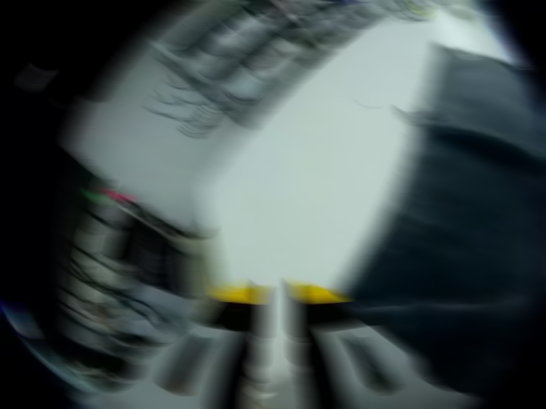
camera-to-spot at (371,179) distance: 24 centimeters
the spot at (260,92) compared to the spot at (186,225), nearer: the spot at (260,92)
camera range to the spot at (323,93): 49 centimeters
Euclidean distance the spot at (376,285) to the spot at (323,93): 55 centimeters
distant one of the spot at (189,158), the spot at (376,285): the spot at (189,158)
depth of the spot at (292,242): 28 centimeters
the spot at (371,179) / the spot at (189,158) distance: 236 centimeters
